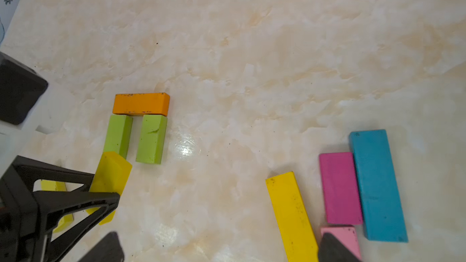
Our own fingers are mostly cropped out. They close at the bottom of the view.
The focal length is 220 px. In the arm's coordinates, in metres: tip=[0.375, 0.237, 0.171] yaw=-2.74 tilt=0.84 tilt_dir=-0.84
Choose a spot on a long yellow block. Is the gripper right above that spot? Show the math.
Long yellow block: pixel (300, 243)
Going straight down, the gripper lands at: (275, 222)
Offset right in the picture: about 0.024 m
Offset up in the picture: about -0.015 m
Picture right, in the arm's axes = (cos(yaw), sin(yaw)) = (cos(-2.74), sin(-2.74)) = (-0.920, -0.391)
Picture up, in the arm's axes = (-sin(yaw), cos(yaw)) = (0.391, -0.920)
Move = offset right * picture right + offset up * picture up = 0.024 * (-0.920, -0.391) + (-0.015) * (0.391, -0.920) = (-0.028, 0.004) m
Goal = tip + move = (0.375, 0.237) + (-0.028, 0.004) = (0.347, 0.241) m
Length of the move = sqrt((-0.028)^2 + 0.004^2) = 0.028 m
Lined up (within 0.02 m)? 0.028 >= 0.02, so no
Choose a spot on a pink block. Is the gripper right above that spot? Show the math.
Pink block: pixel (342, 206)
Going straight down, the gripper lands at: (275, 222)
Offset right in the picture: about 0.064 m
Offset up in the picture: about 0.016 m
Picture right, in the arm's axes = (cos(yaw), sin(yaw)) = (cos(-2.74), sin(-2.74)) = (-0.920, -0.391)
Picture up, in the arm's axes = (-sin(yaw), cos(yaw)) = (0.391, -0.920)
Move = offset right * picture right + offset up * picture up = 0.064 * (-0.920, -0.391) + 0.016 * (0.391, -0.920) = (-0.053, -0.040) m
Goal = tip + move = (0.375, 0.237) + (-0.053, -0.040) = (0.322, 0.197) m
Length of the move = sqrt((-0.053)^2 + (-0.040)^2) = 0.066 m
Lined up (within 0.02 m)? 0.066 >= 0.02, so no
